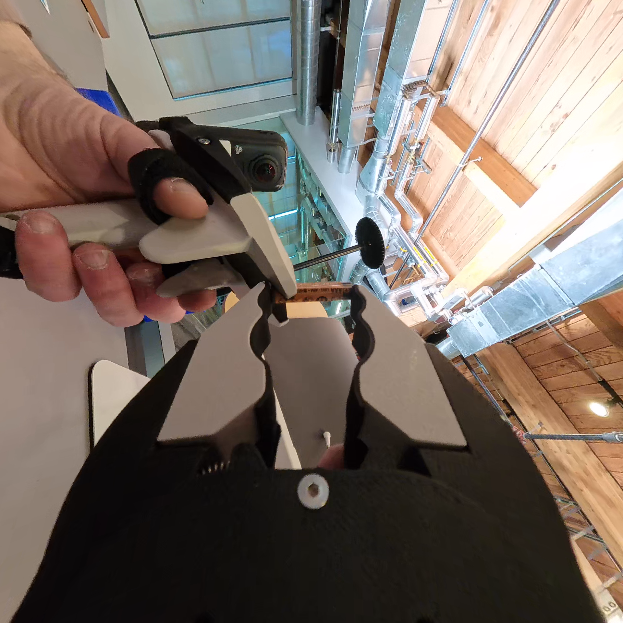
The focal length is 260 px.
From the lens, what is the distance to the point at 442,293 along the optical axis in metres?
2.945

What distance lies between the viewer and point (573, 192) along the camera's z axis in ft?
5.120

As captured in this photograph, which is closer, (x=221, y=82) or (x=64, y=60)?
(x=64, y=60)

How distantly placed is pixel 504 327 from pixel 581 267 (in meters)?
0.681

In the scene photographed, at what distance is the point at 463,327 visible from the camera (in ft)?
7.870

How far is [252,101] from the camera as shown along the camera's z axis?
4.556 meters

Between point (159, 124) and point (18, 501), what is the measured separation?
10.72 inches

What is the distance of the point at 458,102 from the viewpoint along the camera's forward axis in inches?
103.43

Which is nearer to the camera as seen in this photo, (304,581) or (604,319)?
(304,581)

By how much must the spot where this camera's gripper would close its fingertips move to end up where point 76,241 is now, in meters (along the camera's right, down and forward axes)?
(-0.119, -0.020, -0.021)

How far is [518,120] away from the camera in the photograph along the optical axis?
2202 mm

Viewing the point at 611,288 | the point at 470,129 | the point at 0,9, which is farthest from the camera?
the point at 470,129

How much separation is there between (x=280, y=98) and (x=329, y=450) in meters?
5.892

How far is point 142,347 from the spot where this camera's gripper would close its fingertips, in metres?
0.404

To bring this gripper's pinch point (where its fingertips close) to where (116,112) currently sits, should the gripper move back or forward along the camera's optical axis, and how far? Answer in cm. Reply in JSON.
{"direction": "forward", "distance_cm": 23.8}

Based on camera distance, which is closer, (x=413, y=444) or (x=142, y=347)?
(x=413, y=444)

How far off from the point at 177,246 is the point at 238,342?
0.199 feet

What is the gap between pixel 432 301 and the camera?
310.2cm

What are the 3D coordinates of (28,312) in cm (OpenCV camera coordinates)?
(-26.2, 0.1, 24.2)

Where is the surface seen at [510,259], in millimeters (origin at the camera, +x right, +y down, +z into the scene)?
(1608, -421, 2111)

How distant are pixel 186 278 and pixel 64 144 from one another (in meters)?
0.082

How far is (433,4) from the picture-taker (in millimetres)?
1996

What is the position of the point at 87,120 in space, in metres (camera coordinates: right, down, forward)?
(-0.110, -0.094, 0.129)

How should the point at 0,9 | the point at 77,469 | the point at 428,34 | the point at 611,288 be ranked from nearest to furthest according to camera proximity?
1. the point at 0,9
2. the point at 77,469
3. the point at 611,288
4. the point at 428,34

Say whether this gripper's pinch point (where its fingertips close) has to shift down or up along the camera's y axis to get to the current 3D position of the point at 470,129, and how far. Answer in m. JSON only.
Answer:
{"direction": "up", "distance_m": 1.776}

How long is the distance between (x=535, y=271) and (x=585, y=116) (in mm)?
1222

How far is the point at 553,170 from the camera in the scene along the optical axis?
2083 millimetres
